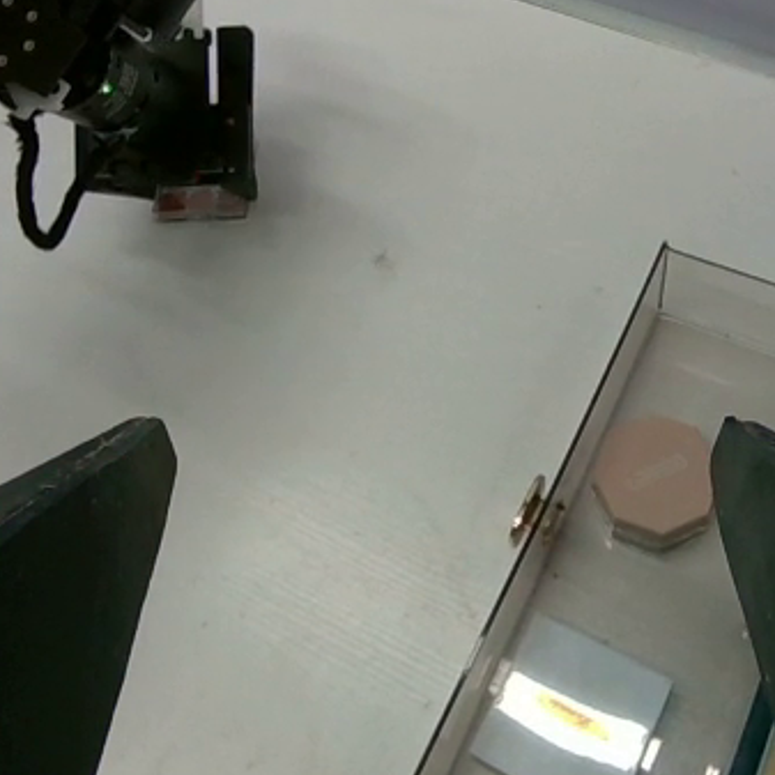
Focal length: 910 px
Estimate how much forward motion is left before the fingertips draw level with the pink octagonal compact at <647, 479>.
6.5 in
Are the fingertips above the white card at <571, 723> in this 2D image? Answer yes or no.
yes
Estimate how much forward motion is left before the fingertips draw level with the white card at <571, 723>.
2.2 in
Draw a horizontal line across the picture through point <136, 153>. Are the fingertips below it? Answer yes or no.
yes
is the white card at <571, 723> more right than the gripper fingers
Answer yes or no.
yes
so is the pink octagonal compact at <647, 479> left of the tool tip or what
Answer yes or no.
no
